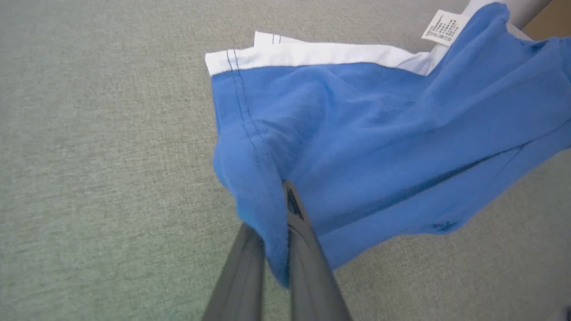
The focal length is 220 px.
**Please report how much more distance separates the camera from the spot at pixel (391, 71) than from the spot at pixel (419, 193).**
Estimated 41 millimetres.

**How much distance lies between the spot at pixel (75, 159) and the spot at pixel (304, 257), point to point?**
Somewhere around 128 millimetres.

**Which is further off, the spot at pixel (324, 66) or the spot at pixel (75, 159)?**
The spot at pixel (324, 66) is farther.

